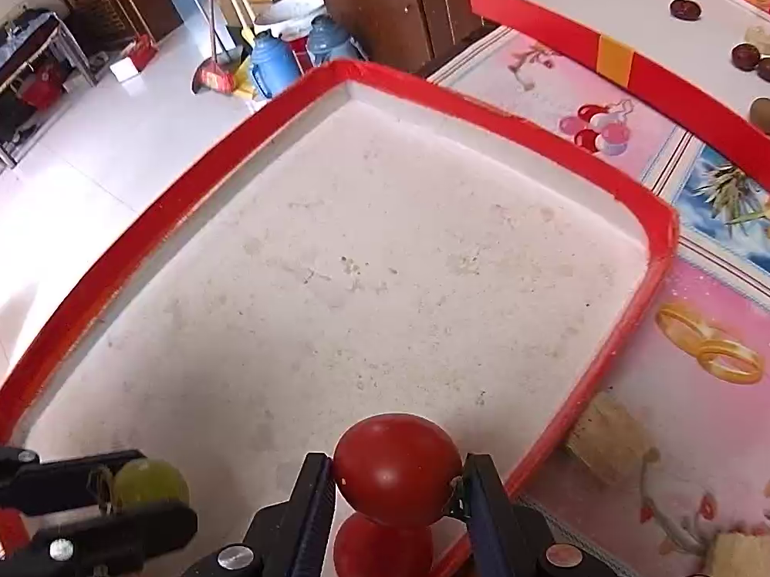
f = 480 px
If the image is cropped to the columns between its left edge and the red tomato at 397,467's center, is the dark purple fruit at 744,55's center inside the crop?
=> No
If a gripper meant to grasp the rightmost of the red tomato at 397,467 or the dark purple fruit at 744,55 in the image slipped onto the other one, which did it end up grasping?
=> The red tomato
